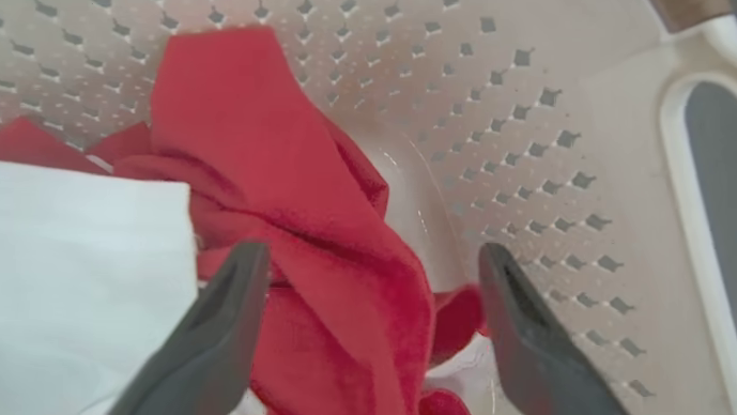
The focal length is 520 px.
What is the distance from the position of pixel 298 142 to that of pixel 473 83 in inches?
2.48

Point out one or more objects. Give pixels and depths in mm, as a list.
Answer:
- basket (431, 47): 180 mm
- clothing (281, 142): 168 mm

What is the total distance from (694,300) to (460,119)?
9.9cm

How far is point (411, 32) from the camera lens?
0.588 feet

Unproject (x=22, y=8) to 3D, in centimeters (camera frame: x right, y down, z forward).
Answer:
(-9.3, -5.4, 14.1)

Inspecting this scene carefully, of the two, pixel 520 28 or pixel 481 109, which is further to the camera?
pixel 481 109

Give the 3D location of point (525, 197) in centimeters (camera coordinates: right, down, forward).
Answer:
(5.4, -0.3, 17.9)

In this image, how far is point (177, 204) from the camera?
16.9 centimetres

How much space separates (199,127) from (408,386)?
104mm

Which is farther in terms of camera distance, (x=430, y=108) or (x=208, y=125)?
(x=430, y=108)

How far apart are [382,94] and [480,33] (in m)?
0.060

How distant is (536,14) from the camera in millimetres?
146

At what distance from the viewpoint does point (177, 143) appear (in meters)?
0.170

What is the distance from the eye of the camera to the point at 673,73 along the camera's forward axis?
12.3 cm

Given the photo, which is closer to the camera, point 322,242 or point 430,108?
point 322,242

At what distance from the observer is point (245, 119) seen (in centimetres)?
16.8

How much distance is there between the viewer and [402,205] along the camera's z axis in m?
0.237

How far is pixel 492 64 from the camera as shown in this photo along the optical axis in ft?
0.552
